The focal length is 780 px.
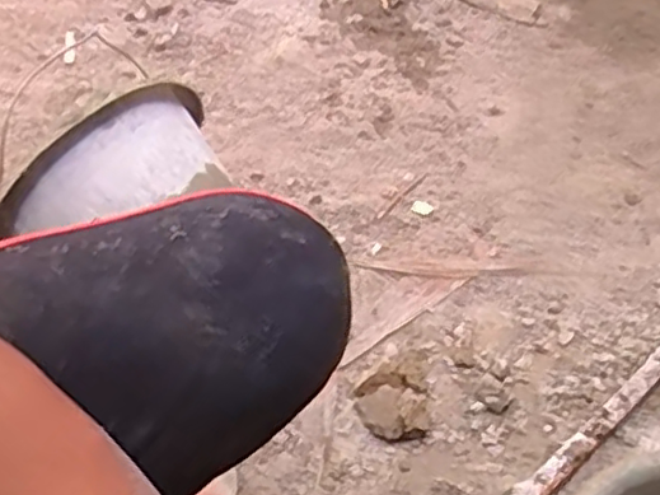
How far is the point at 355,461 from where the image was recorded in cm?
73.3

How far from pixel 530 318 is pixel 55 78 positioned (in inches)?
28.02

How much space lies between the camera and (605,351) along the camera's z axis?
31.28 inches

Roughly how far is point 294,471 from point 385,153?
0.45 meters

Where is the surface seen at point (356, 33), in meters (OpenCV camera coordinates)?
(0.044, -0.325, 1.198)

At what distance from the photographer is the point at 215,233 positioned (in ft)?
1.23

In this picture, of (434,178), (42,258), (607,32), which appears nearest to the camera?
(42,258)

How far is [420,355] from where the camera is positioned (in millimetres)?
805

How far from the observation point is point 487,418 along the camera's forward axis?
0.75 metres

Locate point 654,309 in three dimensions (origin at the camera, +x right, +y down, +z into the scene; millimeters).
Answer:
(361, 69, 836)

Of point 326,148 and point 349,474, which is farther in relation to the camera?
point 326,148

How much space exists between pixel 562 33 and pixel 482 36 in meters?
0.12

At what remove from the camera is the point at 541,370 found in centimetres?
78.5

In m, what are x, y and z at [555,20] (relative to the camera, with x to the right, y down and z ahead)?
(0.349, -0.348, 1.186)

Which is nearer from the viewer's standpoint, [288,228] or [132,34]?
[288,228]

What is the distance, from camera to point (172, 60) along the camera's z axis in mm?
1133

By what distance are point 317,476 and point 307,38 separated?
0.69m

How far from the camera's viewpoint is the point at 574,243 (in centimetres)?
90.0

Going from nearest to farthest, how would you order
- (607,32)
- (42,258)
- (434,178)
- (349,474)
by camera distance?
(42,258) < (349,474) < (434,178) < (607,32)

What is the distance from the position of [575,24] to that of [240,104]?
53.0 cm

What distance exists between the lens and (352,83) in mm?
1084

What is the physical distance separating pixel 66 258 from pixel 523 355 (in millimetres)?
548

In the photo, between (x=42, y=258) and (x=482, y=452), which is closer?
(x=42, y=258)
